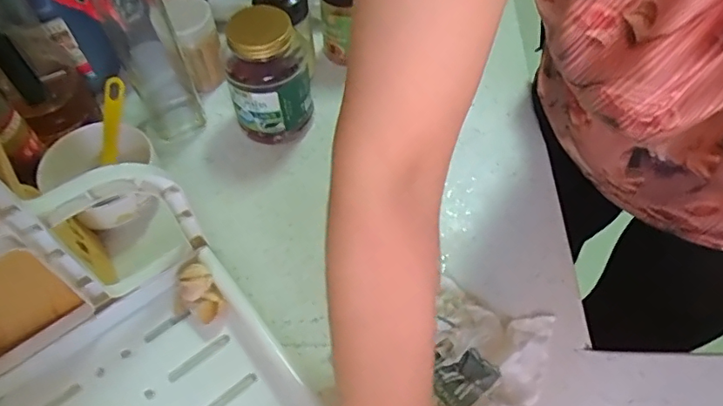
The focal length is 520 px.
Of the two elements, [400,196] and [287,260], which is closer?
[400,196]

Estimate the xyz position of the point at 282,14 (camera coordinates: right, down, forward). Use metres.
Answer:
(-0.077, -0.183, 0.508)

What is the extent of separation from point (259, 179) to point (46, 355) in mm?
243

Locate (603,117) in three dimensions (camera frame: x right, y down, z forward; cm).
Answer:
(15.6, -5.6, 34.3)

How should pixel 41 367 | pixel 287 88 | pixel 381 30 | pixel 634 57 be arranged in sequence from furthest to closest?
pixel 287 88
pixel 41 367
pixel 634 57
pixel 381 30

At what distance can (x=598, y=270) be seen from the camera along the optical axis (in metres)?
0.69

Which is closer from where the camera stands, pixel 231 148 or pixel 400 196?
pixel 400 196

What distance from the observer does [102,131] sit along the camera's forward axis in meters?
0.51

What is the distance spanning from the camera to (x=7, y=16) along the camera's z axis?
480 mm

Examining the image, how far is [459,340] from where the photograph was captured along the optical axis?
1.354ft

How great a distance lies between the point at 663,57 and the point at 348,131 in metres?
0.16

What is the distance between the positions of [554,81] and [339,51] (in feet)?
0.79

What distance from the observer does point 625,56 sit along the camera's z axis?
284 mm

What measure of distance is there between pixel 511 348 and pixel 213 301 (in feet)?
0.83

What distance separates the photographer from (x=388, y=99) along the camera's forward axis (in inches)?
10.36

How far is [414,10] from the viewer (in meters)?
0.24

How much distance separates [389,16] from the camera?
24.5cm

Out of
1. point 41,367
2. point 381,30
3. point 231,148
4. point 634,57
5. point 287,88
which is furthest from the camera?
point 231,148

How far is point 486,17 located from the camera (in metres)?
0.24

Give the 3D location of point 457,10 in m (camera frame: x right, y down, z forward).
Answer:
(0.043, -0.087, 0.238)

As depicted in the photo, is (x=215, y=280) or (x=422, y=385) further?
(x=215, y=280)

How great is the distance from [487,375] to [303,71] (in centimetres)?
31.8

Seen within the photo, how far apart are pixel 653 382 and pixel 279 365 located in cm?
30.6
